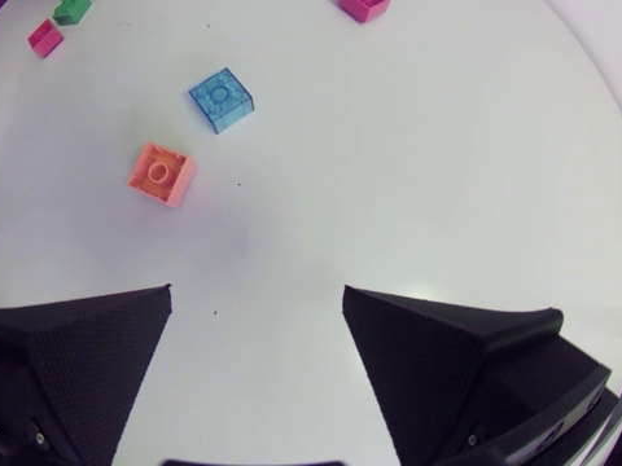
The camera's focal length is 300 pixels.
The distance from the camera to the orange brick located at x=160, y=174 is 16.3 cm.
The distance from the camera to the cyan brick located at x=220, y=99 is 16.6 cm.
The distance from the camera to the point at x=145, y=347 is 8.5 cm.
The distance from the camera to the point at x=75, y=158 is 16.7 cm.
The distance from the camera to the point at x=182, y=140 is 17.9 cm.
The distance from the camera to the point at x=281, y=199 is 18.6 cm.
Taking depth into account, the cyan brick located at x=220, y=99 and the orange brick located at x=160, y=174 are 6.2 cm apart.
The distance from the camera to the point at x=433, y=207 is 19.9 cm.
